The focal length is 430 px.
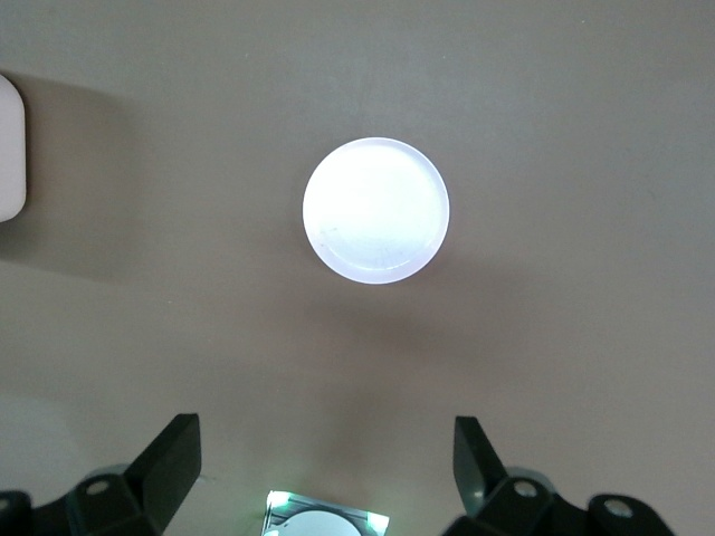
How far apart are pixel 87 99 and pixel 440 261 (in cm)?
51.3

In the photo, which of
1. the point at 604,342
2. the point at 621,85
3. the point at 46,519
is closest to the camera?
the point at 46,519

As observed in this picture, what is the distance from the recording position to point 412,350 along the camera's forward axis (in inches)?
23.97

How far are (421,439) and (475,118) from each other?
0.455 meters

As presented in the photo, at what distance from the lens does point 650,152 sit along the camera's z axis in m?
0.525

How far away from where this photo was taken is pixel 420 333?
23.71 inches

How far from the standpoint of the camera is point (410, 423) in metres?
0.636

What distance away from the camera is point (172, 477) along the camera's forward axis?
0.128 metres

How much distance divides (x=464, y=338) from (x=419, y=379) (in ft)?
0.285

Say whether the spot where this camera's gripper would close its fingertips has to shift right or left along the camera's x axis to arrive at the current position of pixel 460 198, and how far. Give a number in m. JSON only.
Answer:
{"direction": "right", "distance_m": 0.140}

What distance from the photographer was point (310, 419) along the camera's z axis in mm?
648

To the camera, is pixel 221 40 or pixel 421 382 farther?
pixel 421 382

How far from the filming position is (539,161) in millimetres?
537

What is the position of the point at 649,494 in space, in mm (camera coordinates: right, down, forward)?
(427, 331, 632)

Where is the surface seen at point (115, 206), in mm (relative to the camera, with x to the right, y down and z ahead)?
(-339, -89, 595)

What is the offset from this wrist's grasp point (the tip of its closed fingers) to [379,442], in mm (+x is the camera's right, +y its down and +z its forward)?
(39, 200, 484)

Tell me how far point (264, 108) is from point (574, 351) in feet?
1.724

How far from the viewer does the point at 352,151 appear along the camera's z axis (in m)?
0.541

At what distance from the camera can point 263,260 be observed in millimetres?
596

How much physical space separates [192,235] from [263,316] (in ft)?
0.489

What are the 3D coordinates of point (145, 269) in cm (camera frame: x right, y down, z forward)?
(-30.5, 0.0, 61.3)

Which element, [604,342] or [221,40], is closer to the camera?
[221,40]

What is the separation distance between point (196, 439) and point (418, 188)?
1.496 feet

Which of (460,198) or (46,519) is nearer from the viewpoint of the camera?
(46,519)

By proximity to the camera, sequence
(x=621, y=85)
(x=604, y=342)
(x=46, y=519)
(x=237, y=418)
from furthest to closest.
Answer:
(x=237, y=418) > (x=604, y=342) > (x=621, y=85) > (x=46, y=519)

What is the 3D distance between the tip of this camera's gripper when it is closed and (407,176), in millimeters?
430

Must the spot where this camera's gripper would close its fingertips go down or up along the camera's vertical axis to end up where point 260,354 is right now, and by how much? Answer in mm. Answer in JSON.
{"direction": "down", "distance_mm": 64}
